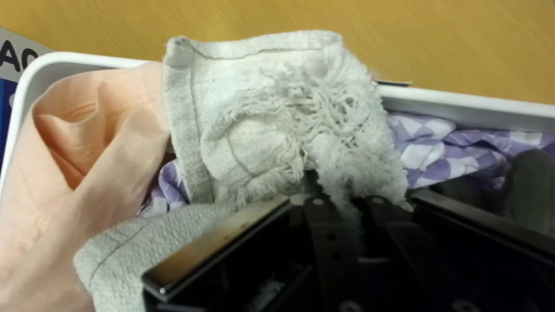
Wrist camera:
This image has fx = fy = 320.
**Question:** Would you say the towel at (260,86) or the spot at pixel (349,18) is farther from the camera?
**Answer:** the spot at pixel (349,18)

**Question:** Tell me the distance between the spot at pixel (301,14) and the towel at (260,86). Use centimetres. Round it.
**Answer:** 21 cm

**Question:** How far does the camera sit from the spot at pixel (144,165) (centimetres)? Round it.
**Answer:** 17 cm

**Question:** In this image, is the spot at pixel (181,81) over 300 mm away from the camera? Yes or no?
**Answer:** no

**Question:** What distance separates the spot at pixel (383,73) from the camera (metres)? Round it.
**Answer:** 0.32 m

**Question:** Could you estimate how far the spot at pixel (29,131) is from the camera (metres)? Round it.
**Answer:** 0.16 m

